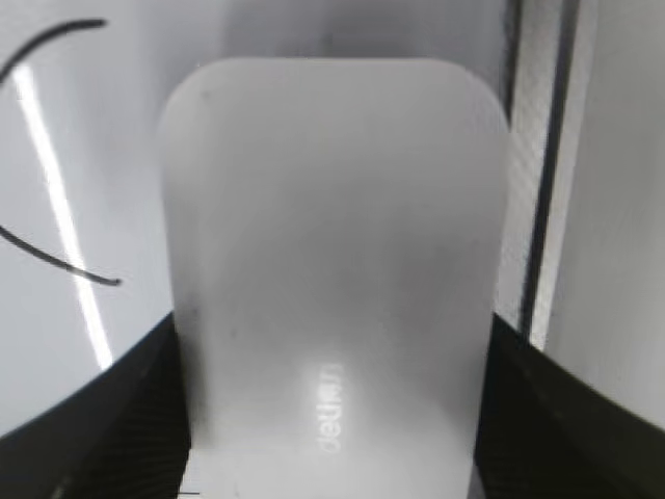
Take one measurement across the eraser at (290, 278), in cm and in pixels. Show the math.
Physical size ≈ 6.1 cm
Edges: (173, 278), (495, 278)
Apparent size = 495 − 173 = 322 px
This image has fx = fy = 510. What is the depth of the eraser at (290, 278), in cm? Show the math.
Distance = focal length × physical size / apparent size = 510 × 6.1 / 322 = 9.7 cm
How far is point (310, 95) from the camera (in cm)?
8.7
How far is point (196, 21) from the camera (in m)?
0.12
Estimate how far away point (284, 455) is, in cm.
10.9
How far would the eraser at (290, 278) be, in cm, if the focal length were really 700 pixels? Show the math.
Distance = focal length × physical size / apparent size = 700 × 6.1 / 322 = 13.3 cm
